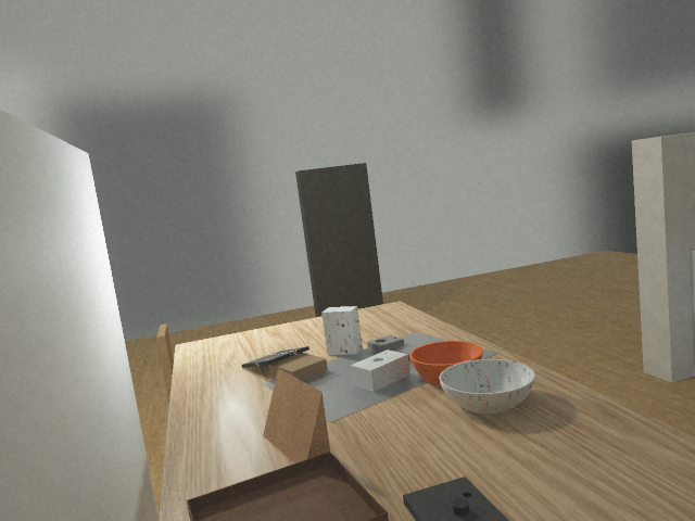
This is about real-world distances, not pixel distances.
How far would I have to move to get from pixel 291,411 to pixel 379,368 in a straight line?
approx. 9.0 inches
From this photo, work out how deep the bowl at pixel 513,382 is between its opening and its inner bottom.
approx. 1.7 inches
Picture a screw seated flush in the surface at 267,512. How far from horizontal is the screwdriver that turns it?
approx. 90°
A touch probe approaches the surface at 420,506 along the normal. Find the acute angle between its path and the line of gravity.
approx. 1°
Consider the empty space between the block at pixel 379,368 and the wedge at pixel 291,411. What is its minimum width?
approx. 6.8 inches
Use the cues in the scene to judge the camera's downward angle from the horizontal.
approx. 8°
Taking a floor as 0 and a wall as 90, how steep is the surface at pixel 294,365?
approx. 2°
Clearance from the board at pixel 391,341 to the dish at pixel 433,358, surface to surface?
approx. 5.7 inches
